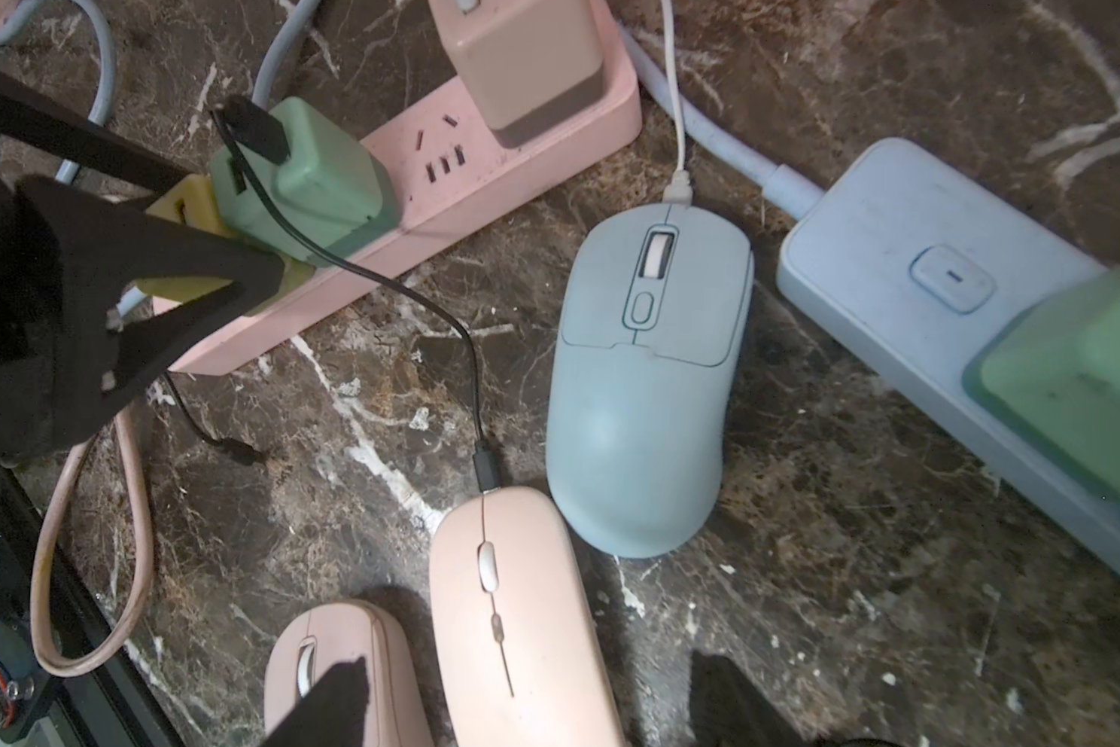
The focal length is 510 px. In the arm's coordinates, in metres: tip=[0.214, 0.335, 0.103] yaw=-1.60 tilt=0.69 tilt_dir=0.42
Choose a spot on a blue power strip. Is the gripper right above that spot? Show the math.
Blue power strip: at (905, 278)
Where the gripper would land: (618, 589)
Offset right in the image ≈ 0.084 m
Offset up in the image ≈ 0.085 m
Image right, in the arm's axes = (cos(yaw), sin(yaw)) = (cos(-1.60), sin(-1.60)) = (-0.029, -1.000)
Image up, in the arm's axes = (-sin(yaw), cos(yaw)) = (1.000, -0.029)
Move = offset right * image right + offset up * image up = 0.084 * (-0.029, -1.000) + 0.085 * (1.000, -0.029) = (0.083, -0.086) m
Goal = tip + move = (0.214, 0.335) + (0.083, -0.086) = (0.297, 0.249) m
Distance to move = sqrt(0.083^2 + (-0.086)^2) = 0.120 m
Lined up (within 0.02 m)? 0.120 >= 0.02, so no
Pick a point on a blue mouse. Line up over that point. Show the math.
Blue mouse: at (651, 388)
Where the gripper would land: (618, 589)
Offset right in the image ≈ 0.017 m
Offset up in the image ≈ 0.061 m
Image right, in the arm's axes = (cos(yaw), sin(yaw)) = (cos(-1.60), sin(-1.60)) = (-0.029, -1.000)
Image up, in the arm's axes = (-sin(yaw), cos(yaw)) = (1.000, -0.029)
Move = offset right * image right + offset up * image up = 0.017 * (-0.029, -1.000) + 0.061 * (1.000, -0.029) = (0.061, -0.019) m
Goal = tip + move = (0.214, 0.335) + (0.061, -0.019) = (0.275, 0.316) m
Distance to move = sqrt(0.061^2 + (-0.019)^2) = 0.064 m
Lined up already (within 0.02 m)? 0.064 >= 0.02, so no
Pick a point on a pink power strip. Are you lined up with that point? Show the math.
Pink power strip: at (513, 160)
Where the gripper would land: (618, 589)
Offset right in the image ≈ -0.029 m
Offset up in the image ≈ 0.139 m
Image right, in the arm's axes = (cos(yaw), sin(yaw)) = (cos(-1.60), sin(-1.60)) = (-0.029, -1.000)
Image up, in the arm's axes = (-sin(yaw), cos(yaw)) = (1.000, -0.029)
Move = offset right * image right + offset up * image up = -0.029 * (-0.029, -1.000) + 0.139 * (1.000, -0.029) = (0.140, 0.025) m
Goal = tip + move = (0.214, 0.335) + (0.140, 0.025) = (0.354, 0.360) m
Distance to move = sqrt(0.140^2 + 0.025^2) = 0.142 m
Lined up (within 0.02 m)? 0.142 >= 0.02, so no
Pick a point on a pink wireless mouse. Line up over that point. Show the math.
Pink wireless mouse: at (531, 653)
Where the gripper would land: (618, 589)
Offset right in the image ≈ -0.024 m
Offset up in the image ≈ -0.017 m
Image right, in the arm's axes = (cos(yaw), sin(yaw)) = (cos(-1.60), sin(-1.60)) = (-0.029, -1.000)
Image up, in the arm's axes = (-sin(yaw), cos(yaw)) = (1.000, -0.029)
Move = offset right * image right + offset up * image up = -0.024 * (-0.029, -1.000) + (-0.017) * (1.000, -0.029) = (-0.016, 0.024) m
Goal = tip + move = (0.214, 0.335) + (-0.016, 0.024) = (0.198, 0.359) m
Distance to move = sqrt((-0.016)^2 + 0.024^2) = 0.029 m
Lined up already (within 0.02 m)? 0.029 >= 0.02, so no
